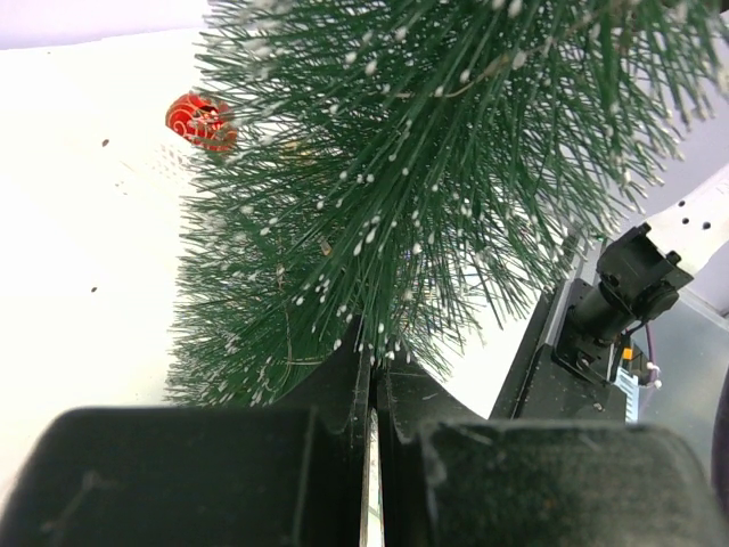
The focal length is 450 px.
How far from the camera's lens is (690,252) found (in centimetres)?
46.2

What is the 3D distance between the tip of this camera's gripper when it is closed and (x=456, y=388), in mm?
320

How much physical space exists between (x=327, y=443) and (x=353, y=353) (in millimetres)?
68

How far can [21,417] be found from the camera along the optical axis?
0.284 meters

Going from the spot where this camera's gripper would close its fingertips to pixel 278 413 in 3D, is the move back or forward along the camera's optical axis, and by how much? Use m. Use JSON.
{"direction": "back", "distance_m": 0.115}

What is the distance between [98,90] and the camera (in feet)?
1.794

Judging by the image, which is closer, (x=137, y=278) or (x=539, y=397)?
(x=137, y=278)

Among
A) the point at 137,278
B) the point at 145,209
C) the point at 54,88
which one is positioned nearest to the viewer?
the point at 137,278

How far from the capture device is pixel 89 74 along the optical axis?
0.563 m

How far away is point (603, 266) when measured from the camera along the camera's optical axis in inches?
20.66

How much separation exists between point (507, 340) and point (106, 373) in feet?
1.337

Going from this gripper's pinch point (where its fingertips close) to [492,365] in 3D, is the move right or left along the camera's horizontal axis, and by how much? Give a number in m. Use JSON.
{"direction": "right", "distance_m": 0.133}

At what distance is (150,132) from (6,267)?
9.72 inches

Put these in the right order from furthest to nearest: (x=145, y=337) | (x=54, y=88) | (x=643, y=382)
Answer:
1. (x=643, y=382)
2. (x=54, y=88)
3. (x=145, y=337)

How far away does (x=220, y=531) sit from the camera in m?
0.029

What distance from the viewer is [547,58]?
77 mm

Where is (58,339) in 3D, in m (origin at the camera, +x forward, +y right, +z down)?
(0.326, -0.231, 0.048)

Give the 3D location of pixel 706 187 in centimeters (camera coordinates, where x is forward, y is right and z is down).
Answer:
(45.5, 34.8, -9.0)

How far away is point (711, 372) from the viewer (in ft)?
2.108

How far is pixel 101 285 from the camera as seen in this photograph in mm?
370

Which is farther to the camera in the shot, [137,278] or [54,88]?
[54,88]

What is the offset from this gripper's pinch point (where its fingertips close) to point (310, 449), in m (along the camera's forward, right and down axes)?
(-0.113, -0.006, -0.005)

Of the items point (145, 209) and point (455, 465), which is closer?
point (455, 465)

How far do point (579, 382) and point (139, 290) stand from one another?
473 millimetres

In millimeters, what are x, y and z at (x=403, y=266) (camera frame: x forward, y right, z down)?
(105, 8, -2)

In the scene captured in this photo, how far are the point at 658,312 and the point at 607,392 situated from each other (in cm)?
10.8

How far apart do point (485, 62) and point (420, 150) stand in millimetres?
20
